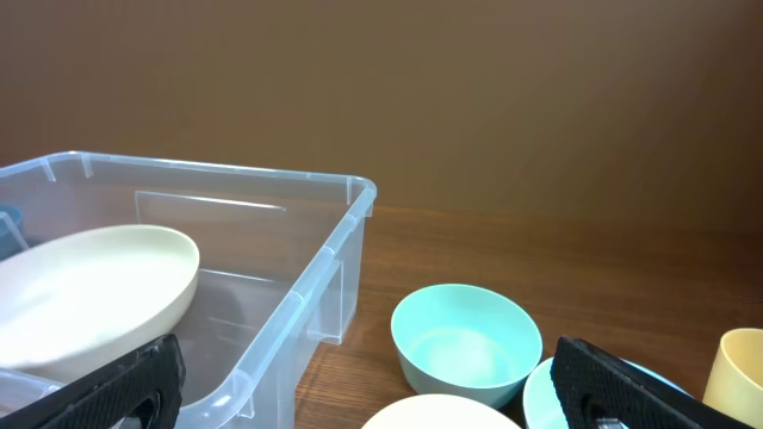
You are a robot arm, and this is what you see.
Suppose the robot wants the white bowl at (99,286) to leave its view as fast as possible. Should it rotate the camera right or left?
Options: right | left
right
Which way should the white bowl at (99,286) be pushed to move it toward the nearest side edge of the photo, right or left?
Options: left | right
left
